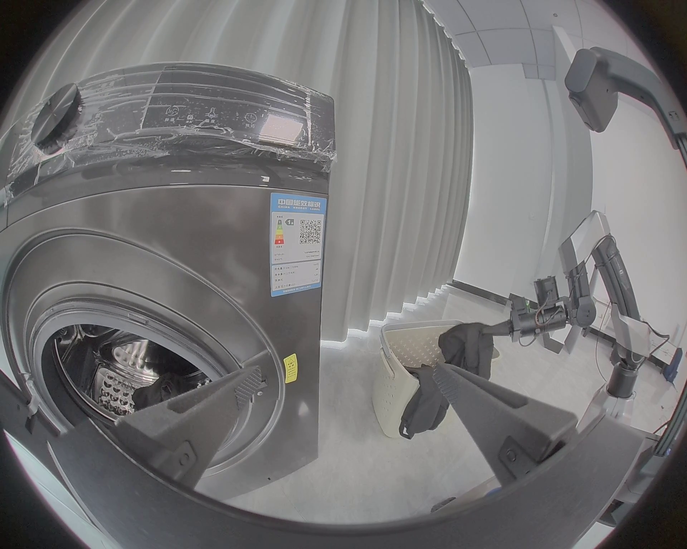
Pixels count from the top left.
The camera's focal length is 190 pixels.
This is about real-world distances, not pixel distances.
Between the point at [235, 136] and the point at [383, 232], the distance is 86.7 centimetres.
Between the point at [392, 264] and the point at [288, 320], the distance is 97.7 centimetres.
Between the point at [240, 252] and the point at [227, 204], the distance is 4.6 centimetres.
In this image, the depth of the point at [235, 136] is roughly 11.7 centimetres.
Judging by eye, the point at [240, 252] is 16.2 centimetres from the camera.
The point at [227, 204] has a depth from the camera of 14.0 centimetres.
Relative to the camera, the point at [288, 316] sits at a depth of 21.8 centimetres.
